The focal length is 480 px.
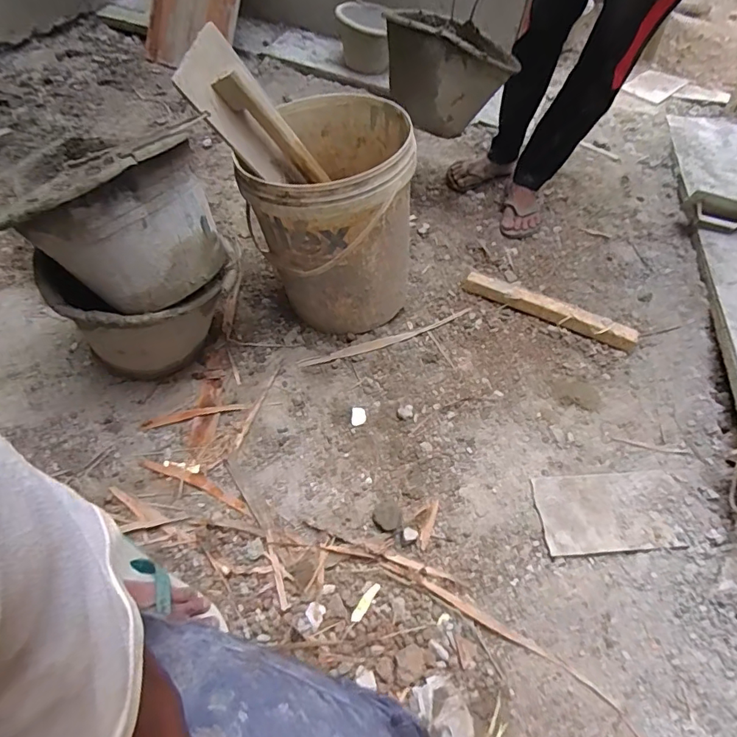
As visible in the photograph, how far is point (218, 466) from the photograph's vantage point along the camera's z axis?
825 millimetres

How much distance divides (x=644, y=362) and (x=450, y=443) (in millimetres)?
545

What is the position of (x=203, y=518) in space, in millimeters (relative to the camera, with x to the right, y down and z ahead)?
(-263, 238, 766)

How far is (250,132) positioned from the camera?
0.86 metres

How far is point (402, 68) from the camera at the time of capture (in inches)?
48.69

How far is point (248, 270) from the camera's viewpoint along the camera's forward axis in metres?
1.15

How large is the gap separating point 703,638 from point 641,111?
2.07 metres

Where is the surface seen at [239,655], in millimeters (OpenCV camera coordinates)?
(-112, 250, 418)

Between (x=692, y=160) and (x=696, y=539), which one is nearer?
(x=696, y=539)

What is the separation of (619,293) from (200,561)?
117.5 cm

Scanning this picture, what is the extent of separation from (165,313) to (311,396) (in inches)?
12.43

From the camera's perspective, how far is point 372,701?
0.43 meters

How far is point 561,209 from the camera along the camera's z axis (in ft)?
4.93

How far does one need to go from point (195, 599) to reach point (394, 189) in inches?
27.18

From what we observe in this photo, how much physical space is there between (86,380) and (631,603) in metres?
1.01

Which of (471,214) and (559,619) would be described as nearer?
(559,619)

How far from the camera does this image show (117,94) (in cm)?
171.3

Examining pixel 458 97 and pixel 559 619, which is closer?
pixel 559 619

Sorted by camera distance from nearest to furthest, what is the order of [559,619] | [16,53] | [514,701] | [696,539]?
[514,701] < [559,619] < [696,539] < [16,53]

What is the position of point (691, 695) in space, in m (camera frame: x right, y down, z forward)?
(0.447, 0.454, 0.666)

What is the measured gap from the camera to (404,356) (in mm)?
1038

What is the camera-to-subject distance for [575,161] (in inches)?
65.78

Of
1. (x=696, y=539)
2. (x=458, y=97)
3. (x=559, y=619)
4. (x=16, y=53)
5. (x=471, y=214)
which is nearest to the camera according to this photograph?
(x=559, y=619)
